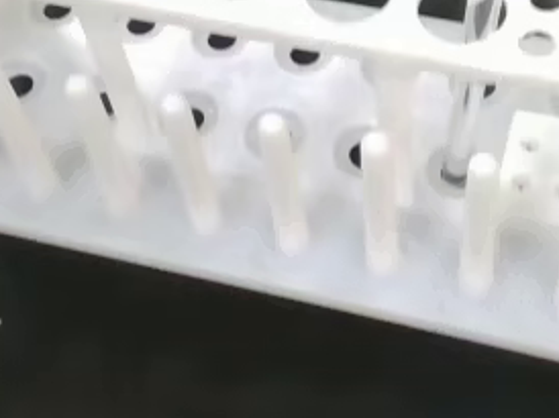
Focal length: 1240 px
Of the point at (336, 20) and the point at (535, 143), the point at (535, 143) is lower.
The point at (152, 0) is 8.9 cm above the work surface.
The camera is 33.1 cm above the work surface.
